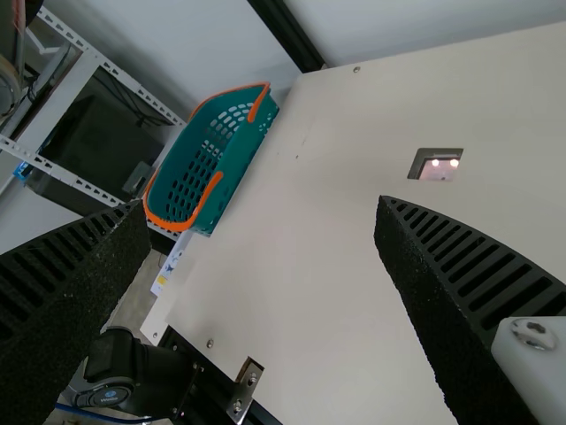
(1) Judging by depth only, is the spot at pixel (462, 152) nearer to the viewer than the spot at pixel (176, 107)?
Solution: yes
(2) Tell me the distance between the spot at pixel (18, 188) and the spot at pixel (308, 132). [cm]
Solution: Looks like 116 cm.
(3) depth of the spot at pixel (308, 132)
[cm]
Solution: About 66 cm from the camera.
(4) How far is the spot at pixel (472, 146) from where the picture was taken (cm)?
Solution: Roughly 44 cm.
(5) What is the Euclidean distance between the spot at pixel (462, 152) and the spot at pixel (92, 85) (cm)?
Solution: Just about 130 cm.
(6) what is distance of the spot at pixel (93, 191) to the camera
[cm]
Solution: Roughly 113 cm.
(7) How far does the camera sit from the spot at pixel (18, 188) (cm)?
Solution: Depth: 124 cm.
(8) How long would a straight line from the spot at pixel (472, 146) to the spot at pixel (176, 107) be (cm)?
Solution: 127 cm or so.
